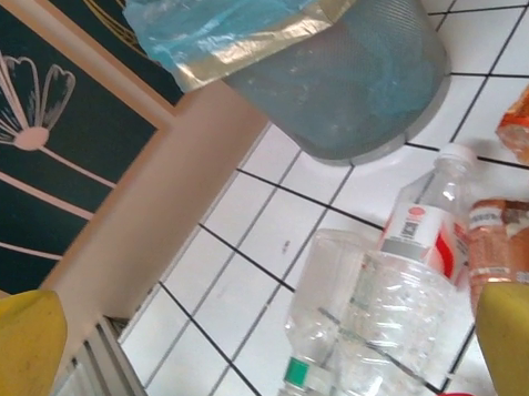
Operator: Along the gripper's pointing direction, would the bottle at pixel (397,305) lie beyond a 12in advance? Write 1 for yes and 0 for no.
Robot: 0
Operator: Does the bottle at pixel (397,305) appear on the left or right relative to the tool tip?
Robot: right
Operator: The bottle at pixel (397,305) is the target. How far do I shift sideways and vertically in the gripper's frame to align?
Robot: right by 4.3in / down by 7.6in
